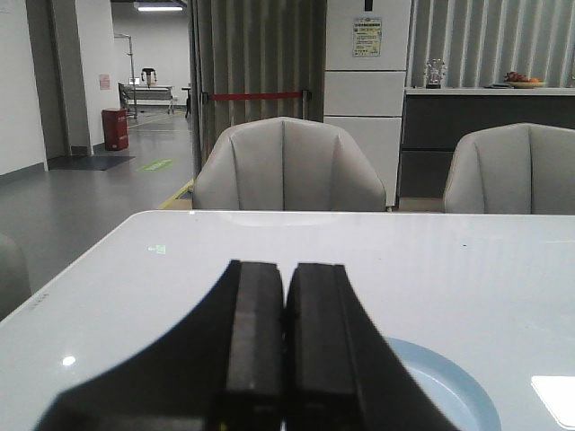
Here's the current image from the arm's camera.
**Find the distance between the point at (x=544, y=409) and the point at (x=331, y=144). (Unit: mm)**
About 878 mm.

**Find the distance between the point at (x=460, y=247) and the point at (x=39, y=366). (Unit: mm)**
About 619 mm.

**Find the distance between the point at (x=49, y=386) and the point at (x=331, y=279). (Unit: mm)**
About 405 mm.

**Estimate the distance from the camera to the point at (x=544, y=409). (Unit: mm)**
About 377 mm.

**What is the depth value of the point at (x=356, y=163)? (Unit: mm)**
About 1148 mm.

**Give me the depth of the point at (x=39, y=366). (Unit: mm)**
About 434 mm.

